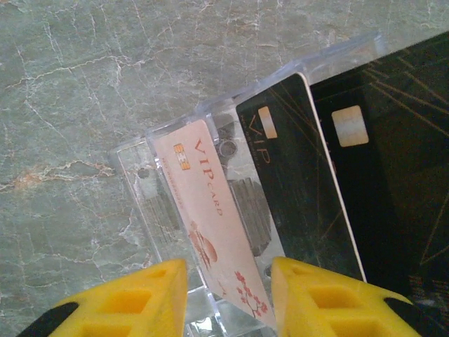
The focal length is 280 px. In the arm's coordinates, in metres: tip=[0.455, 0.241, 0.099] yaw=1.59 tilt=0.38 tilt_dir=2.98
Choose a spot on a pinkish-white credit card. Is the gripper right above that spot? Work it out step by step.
Pinkish-white credit card: pixel (207, 225)
Spot straight below the gripper: (225, 251)
Gap right in the image ~ -0.008 m
Gap up in the image ~ 0.007 m
Image right, in the arm's axes = (cos(yaw), sin(yaw)) = (cos(1.59), sin(1.59)) = (-0.019, 1.000)
Image up, in the arm's axes = (-sin(yaw), cos(yaw)) = (-1.000, -0.019)
Move = gap right * image right + gap up * image up = -0.008 * (-0.019, 1.000) + 0.007 * (-1.000, -0.019) = (-0.007, -0.008) m
New position = tip + move = (0.455, 0.241) + (-0.007, -0.008) = (0.448, 0.233) m
Length of the move = sqrt((-0.007)**2 + (-0.008)**2) = 0.011 m
Lined up (within 0.02 m)? 0.011 < 0.02, so yes
